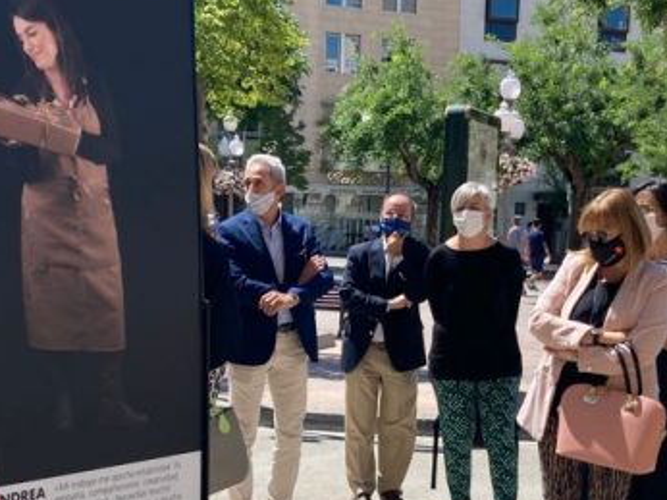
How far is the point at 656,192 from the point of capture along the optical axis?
550cm

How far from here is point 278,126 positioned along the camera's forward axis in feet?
159

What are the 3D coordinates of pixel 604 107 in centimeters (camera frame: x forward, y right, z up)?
(4214, 922, 481)

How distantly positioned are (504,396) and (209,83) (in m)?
17.3

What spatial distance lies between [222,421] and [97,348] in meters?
1.49

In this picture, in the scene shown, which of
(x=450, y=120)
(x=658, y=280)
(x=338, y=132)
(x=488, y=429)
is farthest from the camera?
(x=338, y=132)

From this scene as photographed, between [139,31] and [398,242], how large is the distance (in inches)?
138

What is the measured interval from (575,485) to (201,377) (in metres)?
1.63

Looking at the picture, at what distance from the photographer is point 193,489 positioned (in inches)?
175

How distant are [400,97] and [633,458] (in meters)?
40.5

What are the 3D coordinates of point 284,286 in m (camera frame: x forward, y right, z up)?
(6.79, -0.27, -0.21)

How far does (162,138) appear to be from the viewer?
4.29m

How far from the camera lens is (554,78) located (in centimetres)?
4234

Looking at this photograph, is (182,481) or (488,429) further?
(488,429)

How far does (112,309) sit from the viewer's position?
4116mm

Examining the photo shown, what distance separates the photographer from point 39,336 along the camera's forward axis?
3.91 m

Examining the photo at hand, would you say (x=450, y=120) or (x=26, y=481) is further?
(x=450, y=120)

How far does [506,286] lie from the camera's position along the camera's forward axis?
22.6 feet

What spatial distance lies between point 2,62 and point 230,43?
19695mm

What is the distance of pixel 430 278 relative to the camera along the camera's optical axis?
22.9 ft

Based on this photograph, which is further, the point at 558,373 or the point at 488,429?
the point at 488,429

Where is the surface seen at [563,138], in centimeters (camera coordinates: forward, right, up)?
(4263, 794, 382)

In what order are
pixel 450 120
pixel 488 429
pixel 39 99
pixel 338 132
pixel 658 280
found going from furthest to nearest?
pixel 338 132 → pixel 450 120 → pixel 488 429 → pixel 658 280 → pixel 39 99
